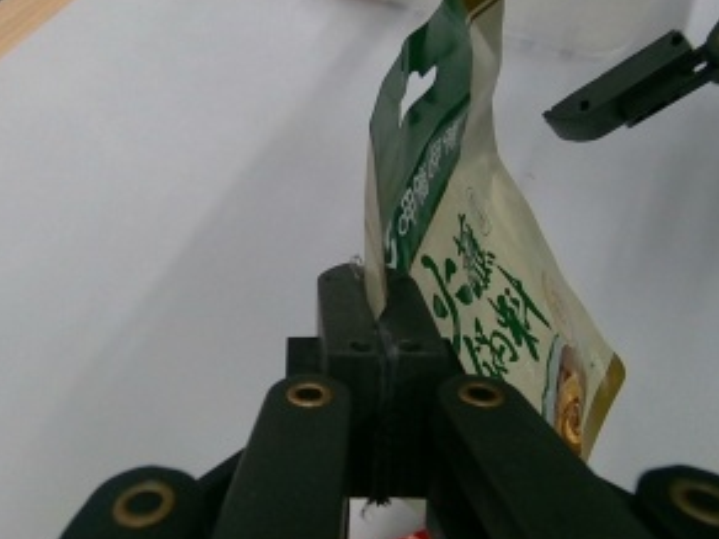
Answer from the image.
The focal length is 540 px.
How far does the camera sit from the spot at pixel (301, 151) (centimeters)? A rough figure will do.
roughly 30 cm
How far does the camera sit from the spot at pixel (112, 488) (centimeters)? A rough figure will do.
roughly 6 cm
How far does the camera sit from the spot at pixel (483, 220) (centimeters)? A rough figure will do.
roughly 14 cm
